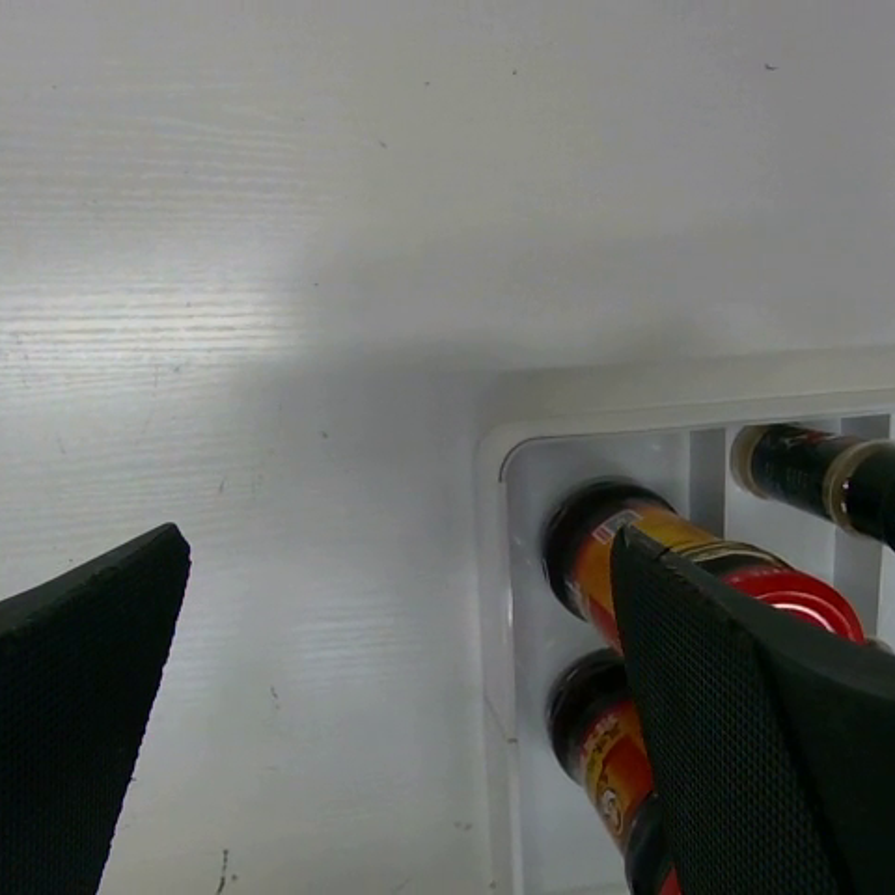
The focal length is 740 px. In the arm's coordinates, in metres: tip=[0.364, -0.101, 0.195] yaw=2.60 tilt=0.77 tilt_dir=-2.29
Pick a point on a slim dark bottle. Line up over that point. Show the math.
Slim dark bottle: pixel (890, 493)
Going straight down, the gripper lands at: (345, 439)
Offset right in the picture ~ 0.183 m
Offset up in the picture ~ -0.010 m
Picture right, in the arm's axes = (cos(yaw), sin(yaw)) = (cos(2.60), sin(2.60)) = (-0.857, 0.516)
Picture up, in the arm's axes = (-sin(yaw), cos(yaw)) = (-0.516, -0.857)
Move = offset right * picture right + offset up * picture up = 0.183 * (-0.857, 0.516) + (-0.010) * (-0.516, -0.857) = (-0.152, 0.103) m
Target = tip + move = (0.364, -0.101) + (-0.152, 0.103) = (0.212, 0.002) m
Length of the move = sqrt((-0.152)**2 + 0.103**2) = 0.184 m
Lined up before the move (within 0.02 m)? 0.184 >= 0.02, so no
